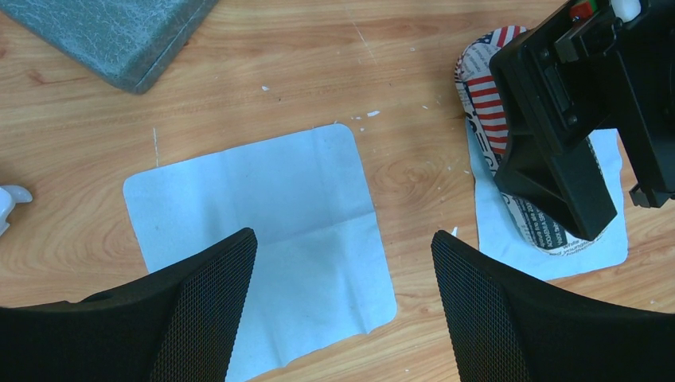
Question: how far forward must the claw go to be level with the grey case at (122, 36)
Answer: 0.074 meters

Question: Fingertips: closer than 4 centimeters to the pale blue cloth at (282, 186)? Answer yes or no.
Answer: no

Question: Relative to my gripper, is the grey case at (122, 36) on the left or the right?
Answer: left

